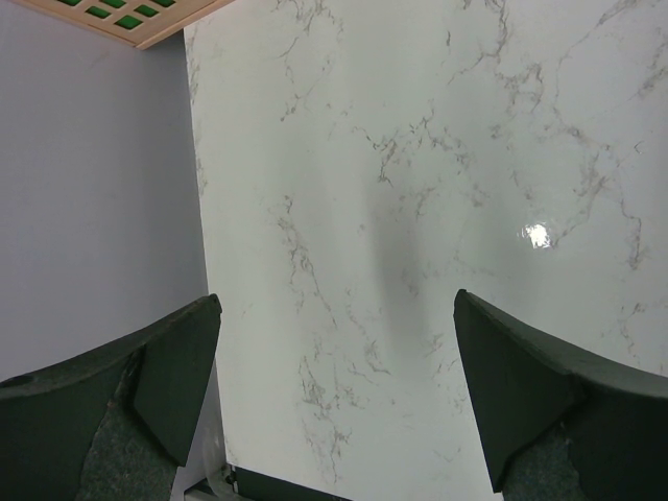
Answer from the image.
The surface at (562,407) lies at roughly 77 mm from the camera.
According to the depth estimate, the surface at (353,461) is 254 mm from the camera.
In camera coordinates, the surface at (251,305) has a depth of 295 mm.
